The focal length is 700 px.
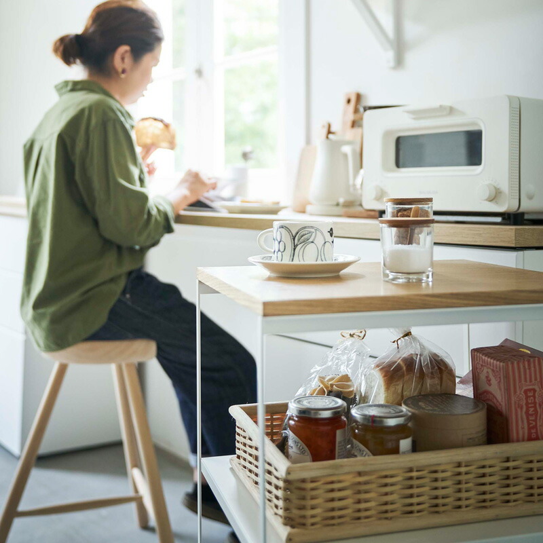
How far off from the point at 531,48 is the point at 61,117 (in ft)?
3.78

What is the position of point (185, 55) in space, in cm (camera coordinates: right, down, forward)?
(-38, -97, 314)

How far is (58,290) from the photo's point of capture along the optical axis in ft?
5.62

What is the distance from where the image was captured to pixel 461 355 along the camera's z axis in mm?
1378

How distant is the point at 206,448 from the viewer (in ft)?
6.44

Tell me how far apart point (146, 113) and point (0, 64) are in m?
0.90

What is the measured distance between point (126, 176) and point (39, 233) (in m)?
0.28

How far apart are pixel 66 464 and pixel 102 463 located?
133mm

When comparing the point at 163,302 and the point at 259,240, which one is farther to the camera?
the point at 163,302

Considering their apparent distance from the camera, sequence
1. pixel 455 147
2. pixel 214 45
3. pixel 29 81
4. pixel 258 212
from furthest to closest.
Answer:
1. pixel 29 81
2. pixel 214 45
3. pixel 258 212
4. pixel 455 147

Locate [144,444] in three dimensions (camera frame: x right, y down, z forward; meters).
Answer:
(-0.33, 0.45, 1.82)

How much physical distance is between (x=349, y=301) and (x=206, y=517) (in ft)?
4.21

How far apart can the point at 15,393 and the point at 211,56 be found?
5.21ft

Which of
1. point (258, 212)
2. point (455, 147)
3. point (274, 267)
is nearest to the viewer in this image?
point (274, 267)

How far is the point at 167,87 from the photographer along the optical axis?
3.37 m

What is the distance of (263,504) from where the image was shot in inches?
28.0

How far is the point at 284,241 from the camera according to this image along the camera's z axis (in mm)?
876

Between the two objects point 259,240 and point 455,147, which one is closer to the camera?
point 259,240

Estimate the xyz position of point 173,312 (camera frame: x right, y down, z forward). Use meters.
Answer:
(-0.26, 0.11, 1.83)

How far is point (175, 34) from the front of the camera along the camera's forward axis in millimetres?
3299

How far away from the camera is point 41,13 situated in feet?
11.6

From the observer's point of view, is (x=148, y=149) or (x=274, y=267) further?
(x=148, y=149)

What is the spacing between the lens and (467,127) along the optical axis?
1.45m
